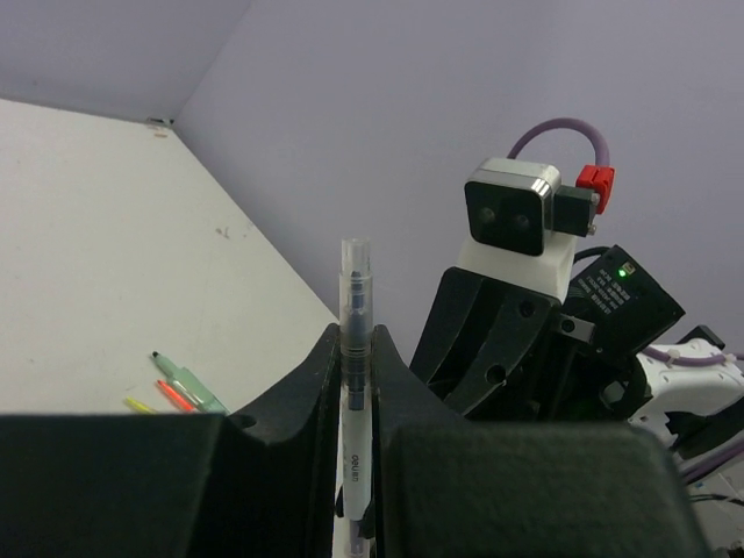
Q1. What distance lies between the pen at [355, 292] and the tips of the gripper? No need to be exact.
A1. 0.03 metres

